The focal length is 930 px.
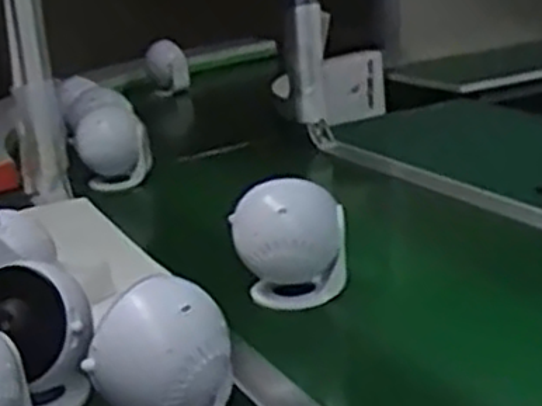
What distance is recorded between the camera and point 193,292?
0.684m

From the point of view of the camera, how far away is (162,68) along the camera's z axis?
7.265ft

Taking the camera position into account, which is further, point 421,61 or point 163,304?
point 421,61

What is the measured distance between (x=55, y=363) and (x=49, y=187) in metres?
0.652

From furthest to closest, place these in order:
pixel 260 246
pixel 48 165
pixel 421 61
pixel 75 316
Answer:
pixel 421 61 > pixel 48 165 > pixel 260 246 > pixel 75 316

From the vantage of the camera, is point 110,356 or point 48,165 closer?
point 110,356

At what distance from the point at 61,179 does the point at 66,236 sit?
9.5 cm

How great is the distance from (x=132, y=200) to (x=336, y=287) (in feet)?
1.877

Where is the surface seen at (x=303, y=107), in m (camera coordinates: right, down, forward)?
(0.053, -0.155, 1.530)

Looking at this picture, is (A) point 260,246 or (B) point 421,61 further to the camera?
(B) point 421,61

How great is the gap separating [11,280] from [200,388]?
189mm

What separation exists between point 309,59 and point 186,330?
3.097ft

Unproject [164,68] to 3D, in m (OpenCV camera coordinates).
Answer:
(-0.251, -0.319, 2.202)

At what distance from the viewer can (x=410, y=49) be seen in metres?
2.605

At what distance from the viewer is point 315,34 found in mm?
1541

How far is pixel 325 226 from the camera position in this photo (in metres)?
0.919

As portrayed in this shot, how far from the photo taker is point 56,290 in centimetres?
73.4

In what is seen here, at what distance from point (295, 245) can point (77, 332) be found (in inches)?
10.57

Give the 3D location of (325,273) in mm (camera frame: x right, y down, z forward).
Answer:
(54, 71, 948)

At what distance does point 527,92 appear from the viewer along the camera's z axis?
2.194m

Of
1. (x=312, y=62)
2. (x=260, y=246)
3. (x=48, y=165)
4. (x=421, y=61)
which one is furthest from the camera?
(x=421, y=61)

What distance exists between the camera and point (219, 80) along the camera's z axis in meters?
2.586

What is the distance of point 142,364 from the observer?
0.656 metres
